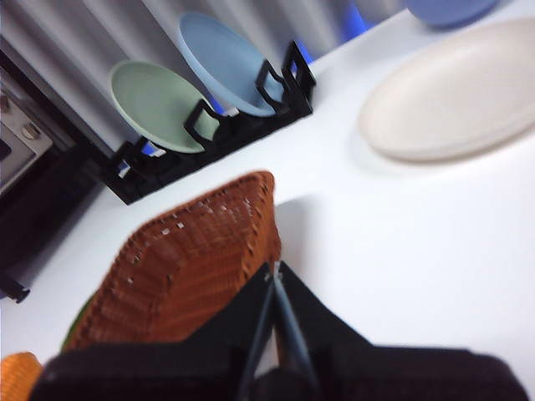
Based on this wrist cam shot, is the white plate at (451, 93) left of where the TCP is now?
no
Ignoring left-right and up-down, how far ahead of the fingers along the gripper's axis is the white plate at (451, 93)? Use a full sentence.
To be level with the white plate at (451, 93), the gripper must still advance 297 millimeters.
What vertical correction in the tool frame aligns the tool tip with the white plate at (451, 93)? Use a full sentence.
In gripper coordinates, the vertical delta from the gripper's pointing axis to the white plate at (451, 93) is 33 millimeters up.
